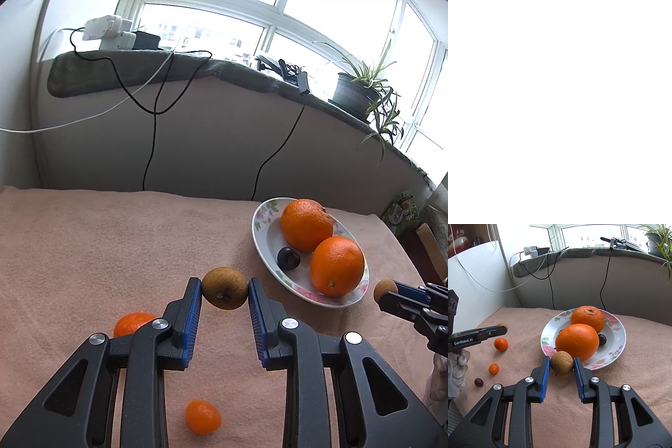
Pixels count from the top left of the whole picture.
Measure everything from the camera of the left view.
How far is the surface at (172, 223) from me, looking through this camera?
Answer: 24.8 centimetres.
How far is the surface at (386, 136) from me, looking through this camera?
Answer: 47.7 centimetres.
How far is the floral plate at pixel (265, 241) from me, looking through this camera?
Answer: 24.1 centimetres.
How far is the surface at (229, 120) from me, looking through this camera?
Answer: 36.2 centimetres.
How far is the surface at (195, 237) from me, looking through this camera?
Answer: 24.4 centimetres.
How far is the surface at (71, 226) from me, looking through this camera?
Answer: 20.0 centimetres.
